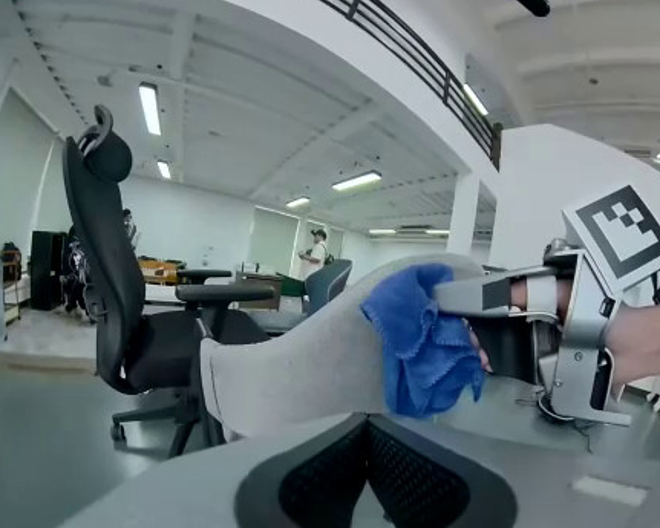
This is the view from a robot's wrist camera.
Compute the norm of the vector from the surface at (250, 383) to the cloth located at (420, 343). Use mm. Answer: 193 millimeters.
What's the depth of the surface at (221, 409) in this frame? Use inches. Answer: 10.3 inches.
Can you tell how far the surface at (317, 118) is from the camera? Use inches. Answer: 110.0 inches.
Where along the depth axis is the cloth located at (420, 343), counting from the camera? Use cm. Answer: 17.0 centimeters.
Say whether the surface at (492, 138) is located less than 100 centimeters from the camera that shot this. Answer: No.
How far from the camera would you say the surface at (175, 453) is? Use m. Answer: 0.540 meters.
